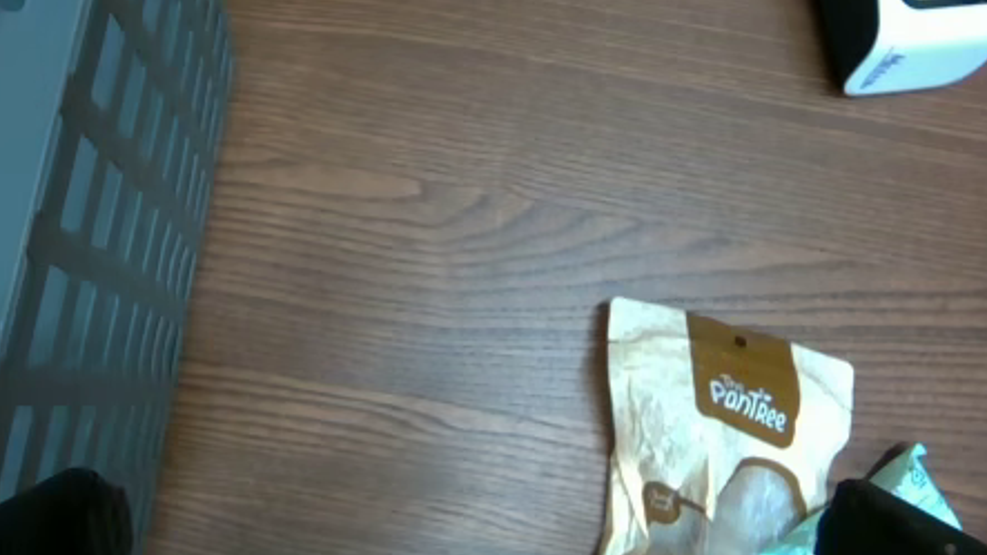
The distance from the fingertips to the grey basket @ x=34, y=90 is 122 mm.
